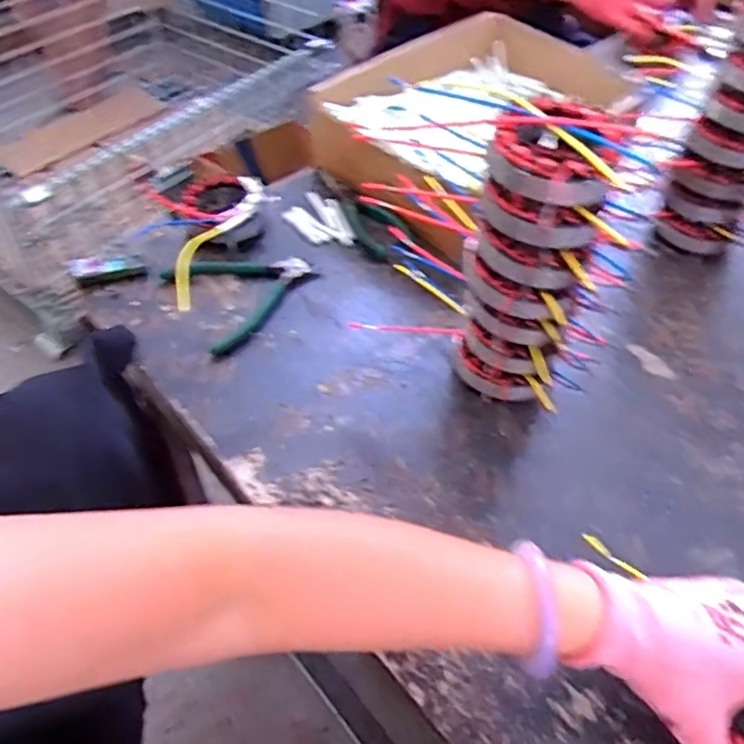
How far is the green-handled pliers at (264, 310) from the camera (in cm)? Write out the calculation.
Opposite edges: (189, 274), (319, 274)
True size across the view ≈ 12.4 cm
Apparent size = 319 − 189 = 130 px
Focal length ≈ 660 px
Depth = focal length × true size / apparent size = 660 × 12.4 / 130 = 63.0 cm
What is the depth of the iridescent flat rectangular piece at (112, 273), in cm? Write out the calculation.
Opposite edges: (70, 275), (145, 265)
True size across the view ≈ 7.4 cm
Apparent size = √((145 − 70)² + (275 − 265)²) = 76 px
Depth = focal length × true size / apparent size = 660 × 7.4 / 76 = 64.3 cm
